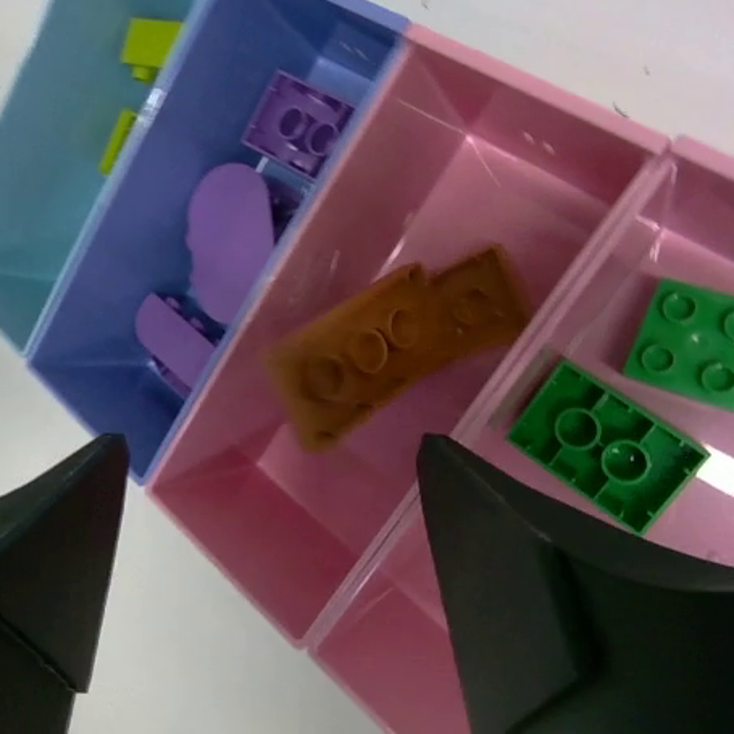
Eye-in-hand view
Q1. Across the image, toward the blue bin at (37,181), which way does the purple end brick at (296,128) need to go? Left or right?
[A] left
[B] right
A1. [A]

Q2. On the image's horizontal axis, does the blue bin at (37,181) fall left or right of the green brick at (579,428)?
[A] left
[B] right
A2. [A]

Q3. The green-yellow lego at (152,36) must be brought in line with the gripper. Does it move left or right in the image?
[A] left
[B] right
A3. [B]

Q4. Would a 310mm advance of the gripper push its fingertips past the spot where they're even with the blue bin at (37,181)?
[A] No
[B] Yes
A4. [B]

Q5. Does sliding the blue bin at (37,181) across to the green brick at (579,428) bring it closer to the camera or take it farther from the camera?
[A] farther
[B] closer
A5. [B]

